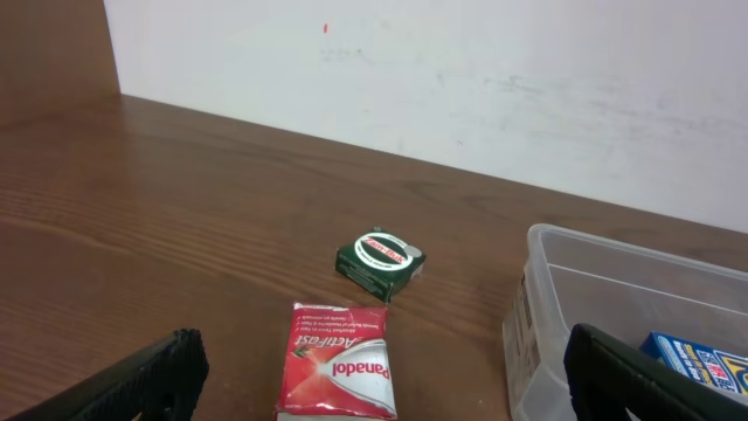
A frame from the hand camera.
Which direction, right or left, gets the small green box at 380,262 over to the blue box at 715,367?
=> right
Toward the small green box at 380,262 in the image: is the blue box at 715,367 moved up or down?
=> up
